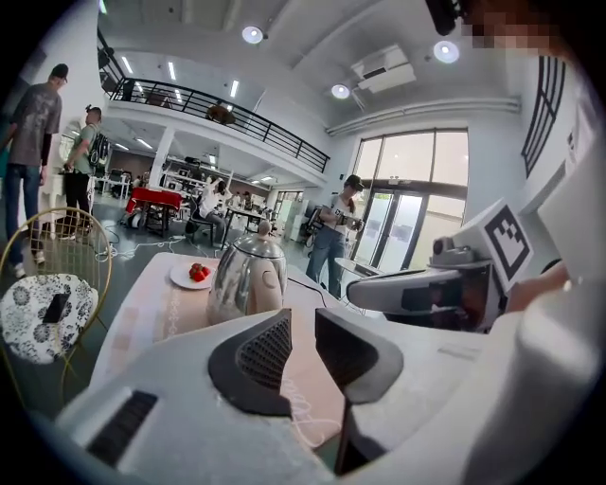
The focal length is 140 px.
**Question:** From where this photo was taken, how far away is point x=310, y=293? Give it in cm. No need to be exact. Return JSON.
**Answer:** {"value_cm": 53}

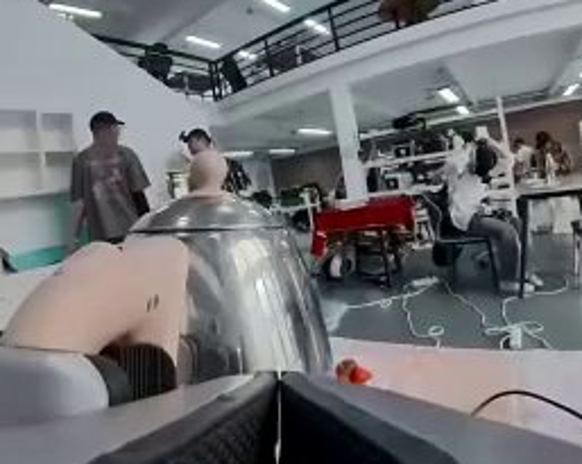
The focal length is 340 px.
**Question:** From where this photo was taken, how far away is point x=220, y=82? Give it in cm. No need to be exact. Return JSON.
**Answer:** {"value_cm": 598}

